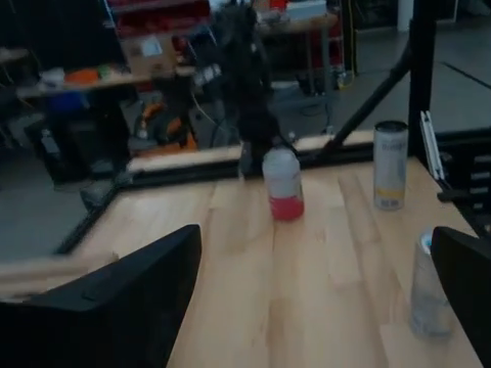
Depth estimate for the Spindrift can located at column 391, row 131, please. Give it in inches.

21.6 in.

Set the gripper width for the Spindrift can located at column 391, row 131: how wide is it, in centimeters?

5.2 cm.

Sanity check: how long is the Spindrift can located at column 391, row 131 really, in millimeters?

163 mm.

